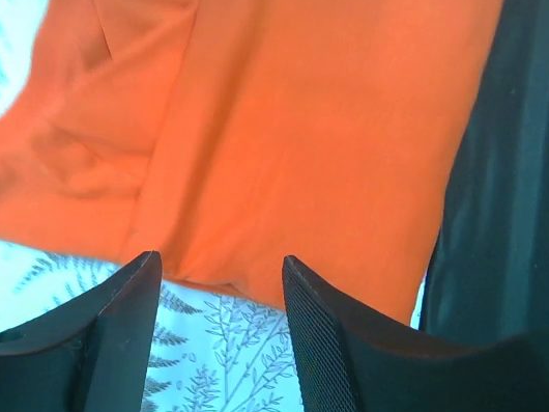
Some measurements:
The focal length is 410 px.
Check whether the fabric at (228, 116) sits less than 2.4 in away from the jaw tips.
No
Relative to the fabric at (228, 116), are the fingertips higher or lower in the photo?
Lower
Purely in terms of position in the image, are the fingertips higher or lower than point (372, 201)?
Lower
